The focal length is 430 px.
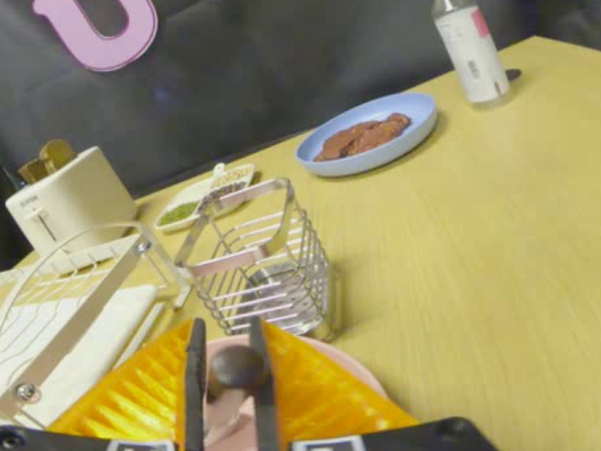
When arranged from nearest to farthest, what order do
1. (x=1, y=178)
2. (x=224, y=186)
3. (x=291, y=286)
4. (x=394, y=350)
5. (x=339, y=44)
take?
(x=394, y=350) → (x=291, y=286) → (x=224, y=186) → (x=339, y=44) → (x=1, y=178)

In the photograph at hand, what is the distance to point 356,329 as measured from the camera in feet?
0.858

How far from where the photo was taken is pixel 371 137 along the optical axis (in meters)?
0.518

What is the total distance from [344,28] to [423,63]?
167 mm

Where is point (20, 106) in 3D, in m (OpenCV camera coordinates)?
(-0.706, -0.328, 0.887)

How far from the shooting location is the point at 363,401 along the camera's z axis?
0.100m

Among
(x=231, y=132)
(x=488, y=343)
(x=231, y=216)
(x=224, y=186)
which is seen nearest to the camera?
(x=488, y=343)

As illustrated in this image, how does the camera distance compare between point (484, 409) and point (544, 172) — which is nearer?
point (484, 409)

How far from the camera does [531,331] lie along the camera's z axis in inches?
7.80

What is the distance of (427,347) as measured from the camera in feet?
0.733

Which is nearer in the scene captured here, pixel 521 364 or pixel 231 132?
pixel 521 364

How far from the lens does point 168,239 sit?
56.8 cm

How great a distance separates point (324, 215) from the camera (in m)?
0.424

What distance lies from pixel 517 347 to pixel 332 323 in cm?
11.9

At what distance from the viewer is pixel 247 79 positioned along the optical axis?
808 mm

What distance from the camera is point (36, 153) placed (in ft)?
3.137

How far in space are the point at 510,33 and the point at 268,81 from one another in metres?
0.489

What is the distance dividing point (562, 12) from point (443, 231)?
0.647 m

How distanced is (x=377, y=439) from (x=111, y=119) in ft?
3.227

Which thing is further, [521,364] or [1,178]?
[1,178]

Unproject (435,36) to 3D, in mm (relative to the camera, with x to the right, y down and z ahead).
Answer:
(261, -378, 690)

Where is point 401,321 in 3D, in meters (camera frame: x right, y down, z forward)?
(0.062, 0.067, 0.251)

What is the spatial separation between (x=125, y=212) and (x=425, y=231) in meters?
0.522
